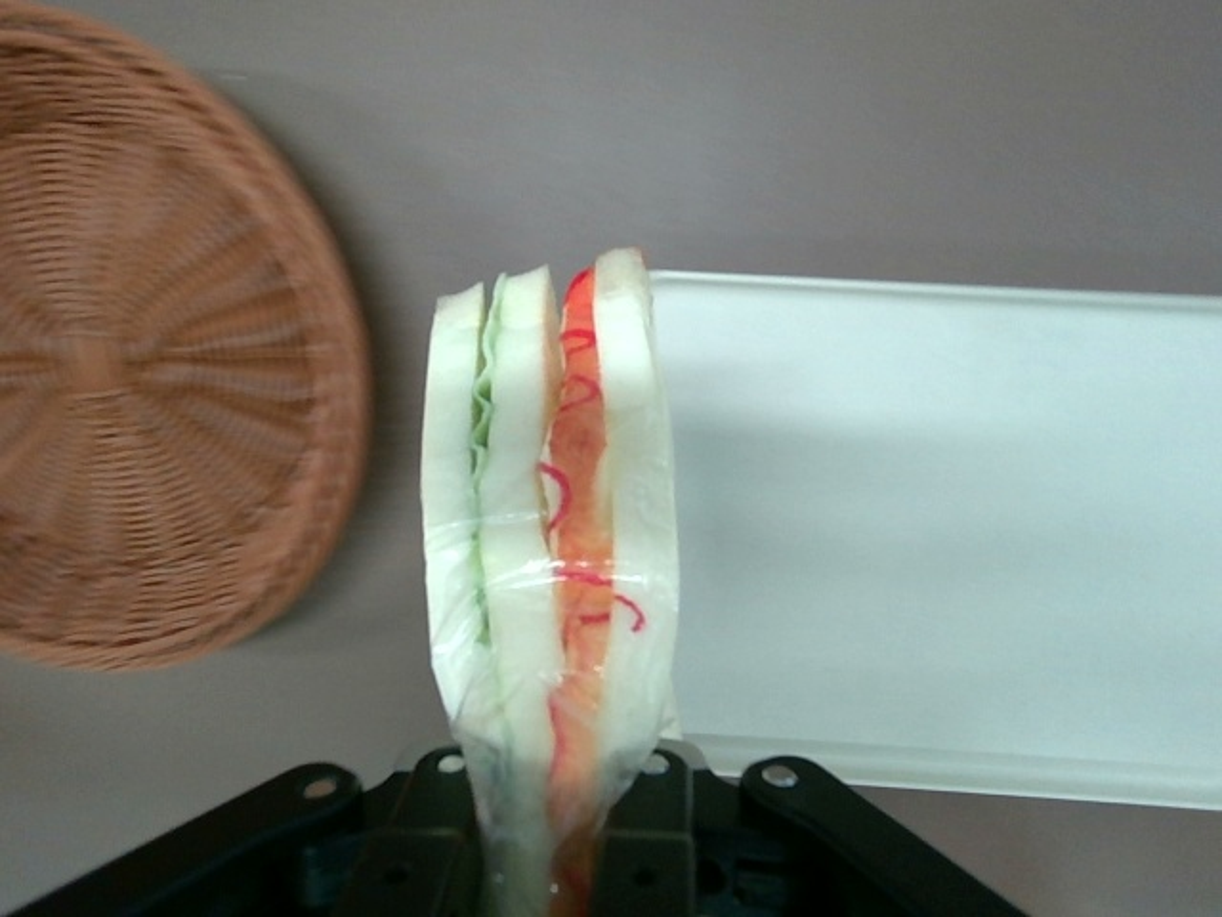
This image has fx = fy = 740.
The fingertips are 0.221 metres off the table.
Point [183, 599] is 0.032 metres above the table.
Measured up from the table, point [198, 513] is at 0.015 metres.
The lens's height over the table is 0.367 metres.
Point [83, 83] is 0.041 metres above the table.
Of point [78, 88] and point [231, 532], point [231, 532] is lower.
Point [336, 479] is 0.055 metres above the table.
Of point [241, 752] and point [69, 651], point [241, 752] is lower.
